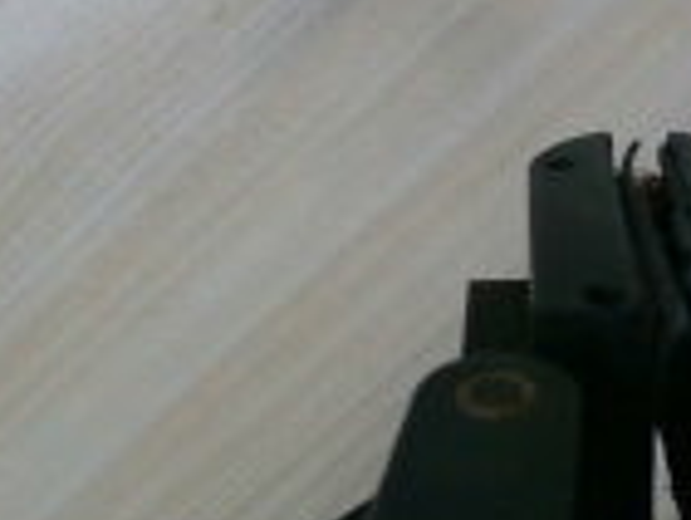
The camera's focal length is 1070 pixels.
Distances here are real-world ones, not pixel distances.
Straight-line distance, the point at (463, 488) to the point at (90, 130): 13.3 cm.
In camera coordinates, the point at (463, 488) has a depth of 6.4 cm.
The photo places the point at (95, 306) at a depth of 19.3 cm.
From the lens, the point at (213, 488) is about 20.1 cm away.
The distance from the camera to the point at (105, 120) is 18.2 cm.
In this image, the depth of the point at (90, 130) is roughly 18.3 cm.
